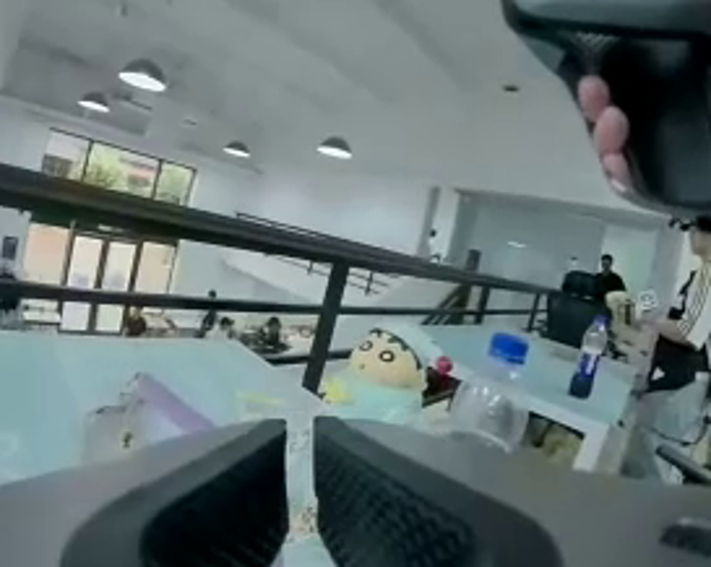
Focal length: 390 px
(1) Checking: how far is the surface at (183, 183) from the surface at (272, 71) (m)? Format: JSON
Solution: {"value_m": 2.71}
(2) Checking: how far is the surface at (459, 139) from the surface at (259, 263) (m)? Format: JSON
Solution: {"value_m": 4.12}
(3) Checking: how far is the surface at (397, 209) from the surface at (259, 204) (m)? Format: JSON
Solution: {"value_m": 3.08}
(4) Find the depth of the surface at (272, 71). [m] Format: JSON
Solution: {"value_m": 5.74}
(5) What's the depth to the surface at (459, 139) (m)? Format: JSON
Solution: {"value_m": 5.61}
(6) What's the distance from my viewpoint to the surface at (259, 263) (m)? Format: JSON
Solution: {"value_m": 7.10}
